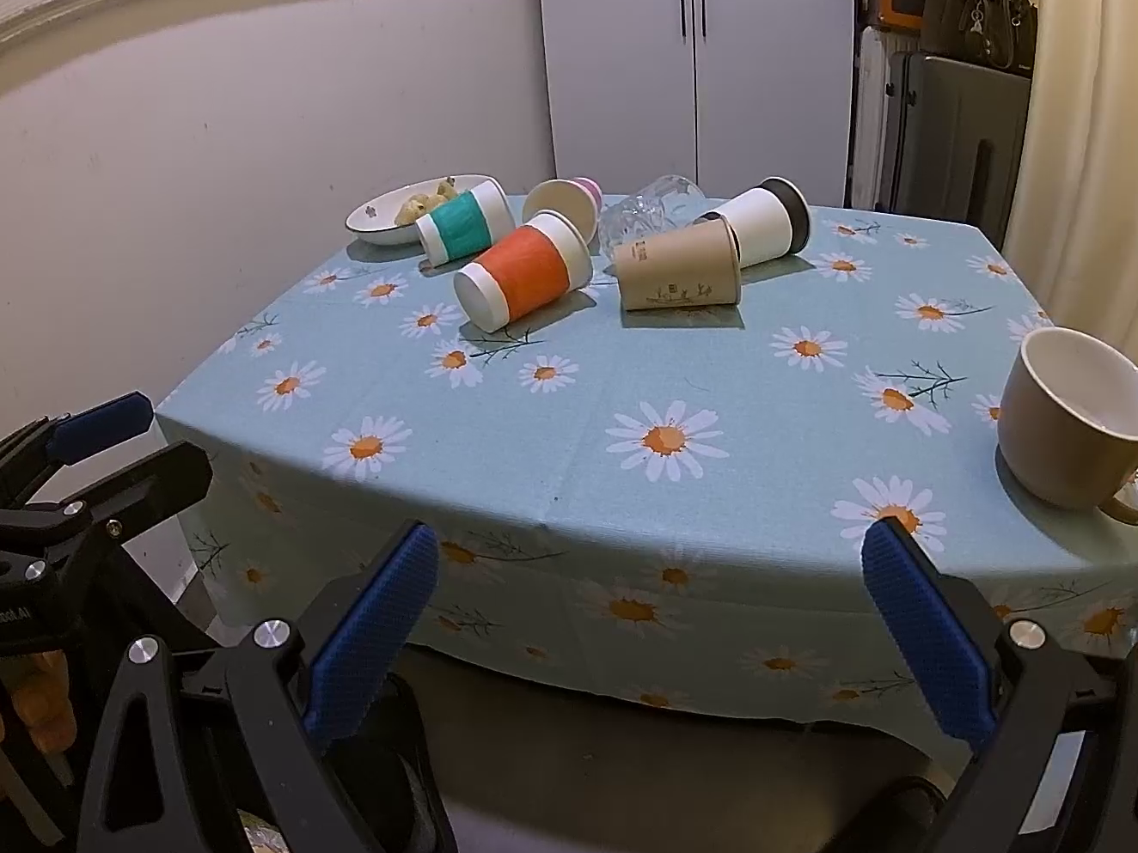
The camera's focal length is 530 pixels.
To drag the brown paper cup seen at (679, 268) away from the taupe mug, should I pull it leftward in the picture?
yes
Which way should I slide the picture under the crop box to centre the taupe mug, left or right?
left
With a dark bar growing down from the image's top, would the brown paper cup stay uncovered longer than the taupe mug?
no
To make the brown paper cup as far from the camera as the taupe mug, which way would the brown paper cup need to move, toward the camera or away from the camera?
toward the camera
